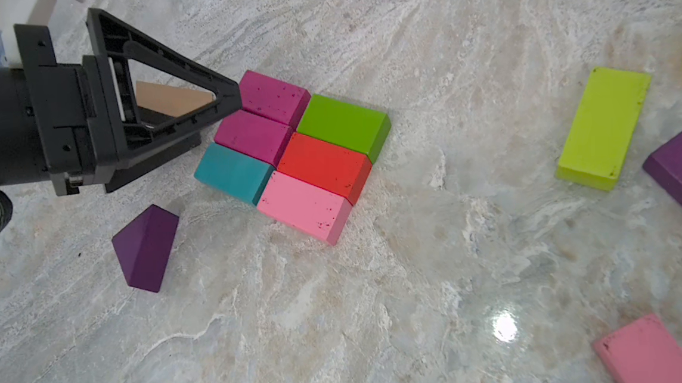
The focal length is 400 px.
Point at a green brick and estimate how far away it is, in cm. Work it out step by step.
Position in the image: (590, 165)
Edges: (583, 184), (621, 70)
Span in the image = sqrt((621 - 583)^2 + (184 - 70)^2) = 120 px
Physical span: about 6.3 cm
Depth = focal length * physical span / span in the image = 400 * 6.3 / 120 = 21.0 cm
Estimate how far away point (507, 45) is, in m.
0.264
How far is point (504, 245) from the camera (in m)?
0.233
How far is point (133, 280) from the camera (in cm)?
28.3
